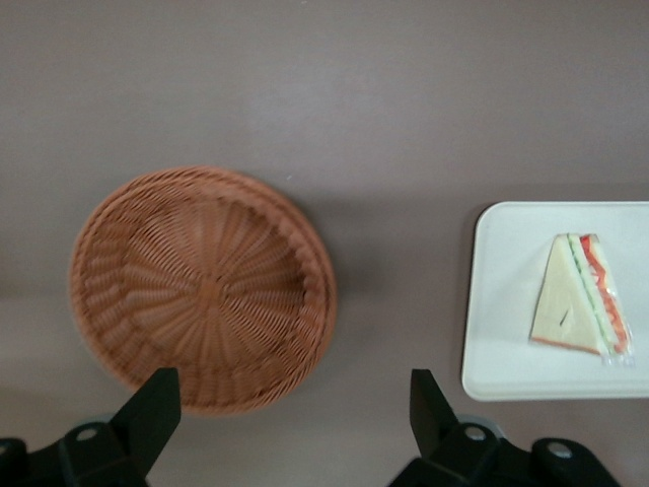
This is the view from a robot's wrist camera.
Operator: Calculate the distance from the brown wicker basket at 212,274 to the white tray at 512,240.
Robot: roughly 367 mm
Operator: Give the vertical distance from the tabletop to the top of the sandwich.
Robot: It reaches 53 mm.
